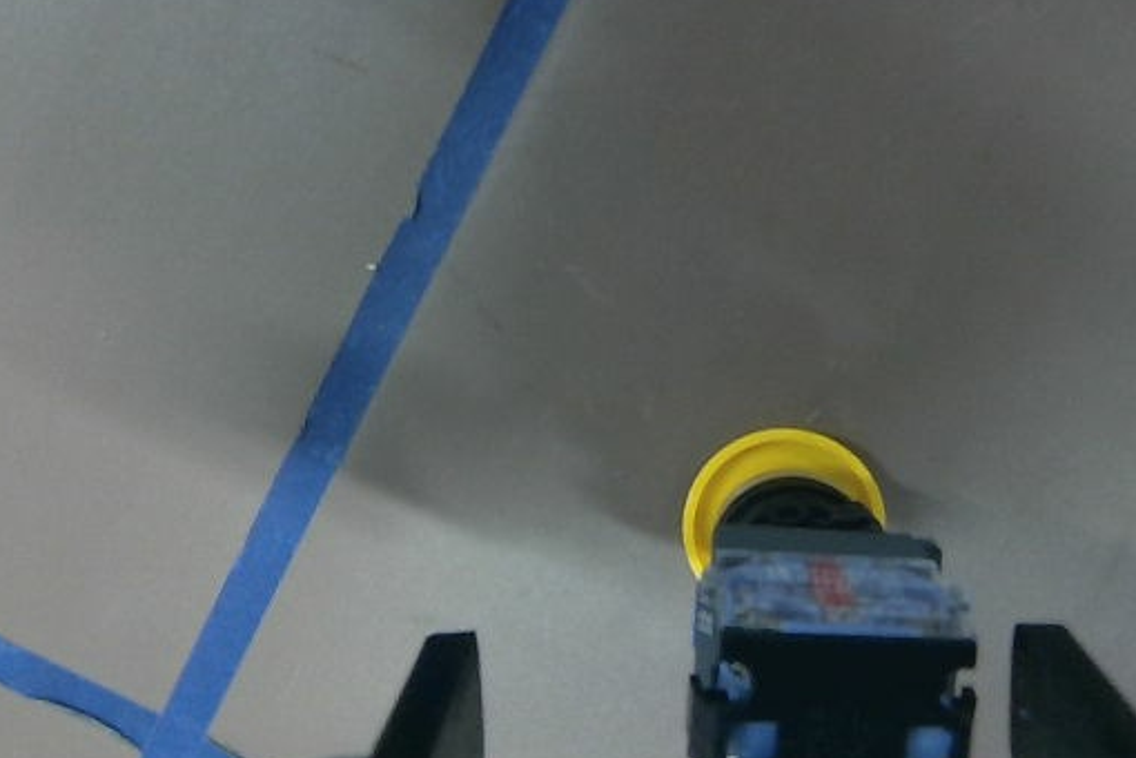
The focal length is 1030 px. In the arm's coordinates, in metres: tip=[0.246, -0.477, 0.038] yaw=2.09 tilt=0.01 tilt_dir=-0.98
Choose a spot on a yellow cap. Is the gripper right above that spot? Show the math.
Yellow cap: at (771, 455)
Going straight down, the gripper lands at: (741, 664)
Offset right in the picture: about 0.008 m
Offset up in the picture: about 0.022 m
Picture right, in the arm's axes = (cos(yaw), sin(yaw)) = (cos(2.09), sin(2.09)) = (-0.496, 0.868)
Picture up, in the arm's axes = (-sin(yaw), cos(yaw)) = (-0.868, -0.496)
Move = offset right * picture right + offset up * picture up = 0.008 * (-0.496, 0.868) + 0.022 * (-0.868, -0.496) = (-0.023, -0.004) m
Goal = tip + move = (0.246, -0.477) + (-0.023, -0.004) = (0.223, -0.481) m
Distance to move = sqrt((-0.023)^2 + (-0.004)^2) = 0.023 m
Lined up (within 0.02 m)? 0.023 >= 0.02, so no
